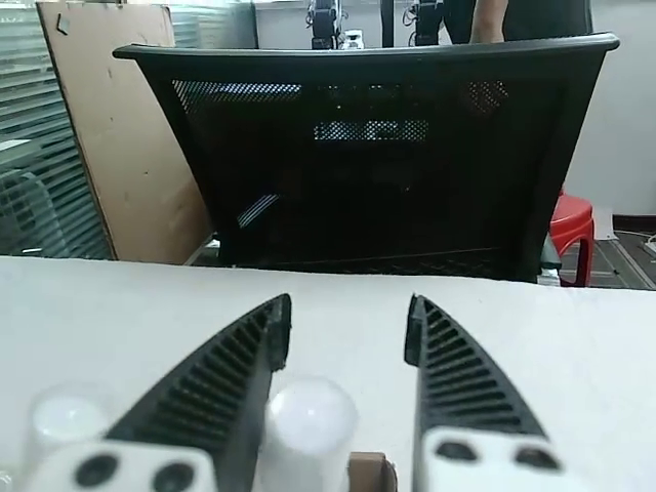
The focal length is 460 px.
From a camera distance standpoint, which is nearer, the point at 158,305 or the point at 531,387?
the point at 531,387

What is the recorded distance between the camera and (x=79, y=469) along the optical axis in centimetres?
7.1

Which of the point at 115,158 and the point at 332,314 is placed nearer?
the point at 332,314

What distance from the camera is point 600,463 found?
253 millimetres

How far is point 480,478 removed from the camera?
72 mm

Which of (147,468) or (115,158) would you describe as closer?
(147,468)

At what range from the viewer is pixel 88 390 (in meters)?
0.33

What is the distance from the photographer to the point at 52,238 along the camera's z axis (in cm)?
93.2

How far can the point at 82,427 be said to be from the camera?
11.63 inches

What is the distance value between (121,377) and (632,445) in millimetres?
333

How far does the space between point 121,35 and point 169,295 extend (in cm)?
84.2

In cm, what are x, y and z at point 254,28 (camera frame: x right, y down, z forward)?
(-34.3, -86.0, 182.4)

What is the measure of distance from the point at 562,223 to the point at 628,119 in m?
1.04

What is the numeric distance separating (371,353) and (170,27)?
3.779 ft

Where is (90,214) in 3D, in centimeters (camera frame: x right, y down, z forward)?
(-54.9, -7.0, 101.5)

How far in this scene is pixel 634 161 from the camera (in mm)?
2010

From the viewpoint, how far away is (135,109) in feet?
3.54

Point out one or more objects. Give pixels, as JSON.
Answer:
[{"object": "black mesh chair", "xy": [369, 154]}]
